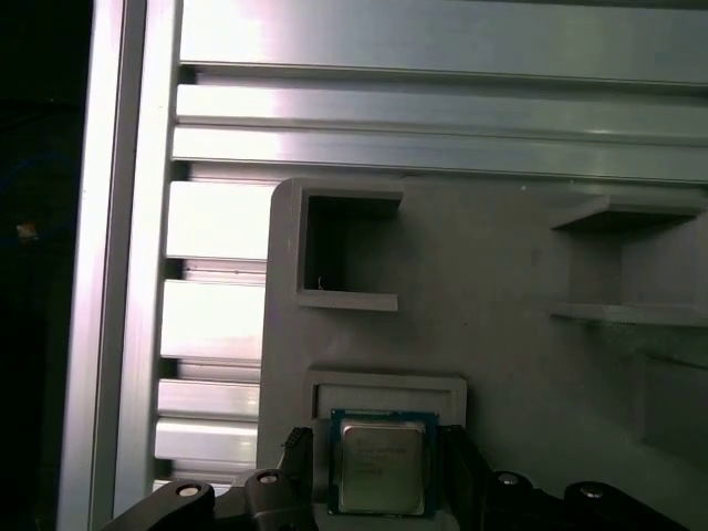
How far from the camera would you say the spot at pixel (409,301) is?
0.17 m.
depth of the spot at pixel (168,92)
0.18 m.
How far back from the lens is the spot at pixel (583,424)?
0.16 m.
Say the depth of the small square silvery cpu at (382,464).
0.15 m.
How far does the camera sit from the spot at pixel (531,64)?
0.18 m.
